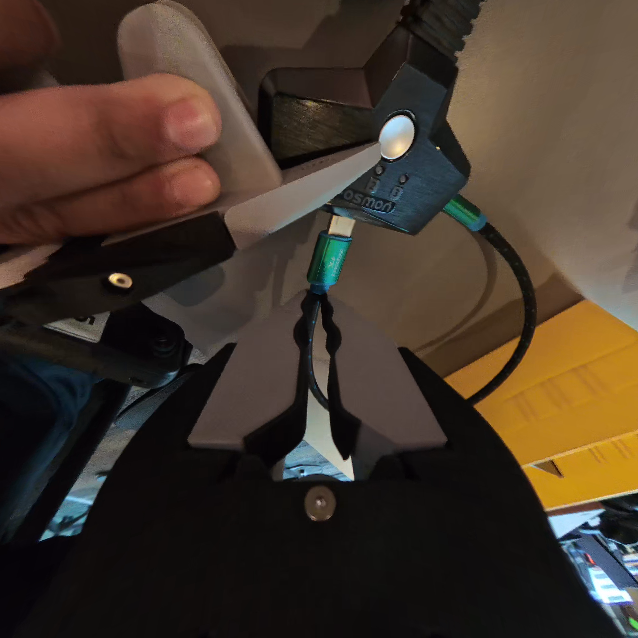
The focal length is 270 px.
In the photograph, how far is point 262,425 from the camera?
0.221 feet

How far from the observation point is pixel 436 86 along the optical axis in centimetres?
9.0

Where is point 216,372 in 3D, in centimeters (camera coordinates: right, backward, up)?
(-3.2, -8.4, -1.7)

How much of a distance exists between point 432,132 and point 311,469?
278.9 centimetres

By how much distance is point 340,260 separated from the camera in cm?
13.4

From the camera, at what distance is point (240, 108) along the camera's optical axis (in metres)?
0.078

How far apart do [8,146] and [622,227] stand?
1.003ft

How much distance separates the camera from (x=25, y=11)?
0.205 feet

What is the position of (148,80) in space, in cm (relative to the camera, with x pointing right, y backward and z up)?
(-4.2, -6.5, 5.8)

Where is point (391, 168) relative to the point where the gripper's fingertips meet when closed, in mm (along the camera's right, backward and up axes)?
(29, 46, 46)

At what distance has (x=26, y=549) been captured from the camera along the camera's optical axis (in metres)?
0.314

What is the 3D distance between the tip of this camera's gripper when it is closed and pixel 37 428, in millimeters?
380

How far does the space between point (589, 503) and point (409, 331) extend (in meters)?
1.613

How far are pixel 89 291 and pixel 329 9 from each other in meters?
0.140

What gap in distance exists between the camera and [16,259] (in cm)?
8.3

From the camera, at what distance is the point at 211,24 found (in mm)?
108

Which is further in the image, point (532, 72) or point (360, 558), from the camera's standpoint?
point (532, 72)

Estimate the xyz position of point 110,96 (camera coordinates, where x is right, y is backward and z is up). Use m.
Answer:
(-0.049, -0.062, 0.052)

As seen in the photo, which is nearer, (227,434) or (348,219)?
(227,434)

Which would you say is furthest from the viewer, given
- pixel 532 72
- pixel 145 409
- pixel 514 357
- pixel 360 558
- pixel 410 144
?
pixel 145 409

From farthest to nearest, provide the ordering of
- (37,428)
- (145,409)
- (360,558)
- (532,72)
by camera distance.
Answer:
(145,409) > (37,428) > (532,72) > (360,558)

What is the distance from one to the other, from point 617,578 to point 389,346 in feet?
11.431

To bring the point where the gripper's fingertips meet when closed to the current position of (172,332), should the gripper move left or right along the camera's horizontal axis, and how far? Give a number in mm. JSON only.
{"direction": "left", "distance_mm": 95}

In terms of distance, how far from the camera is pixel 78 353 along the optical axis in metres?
0.128

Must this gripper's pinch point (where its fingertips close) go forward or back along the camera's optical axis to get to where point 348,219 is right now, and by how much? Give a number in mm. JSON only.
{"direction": "back", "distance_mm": 27}

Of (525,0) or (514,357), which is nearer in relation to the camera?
(525,0)

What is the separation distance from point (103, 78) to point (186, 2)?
4.9 centimetres
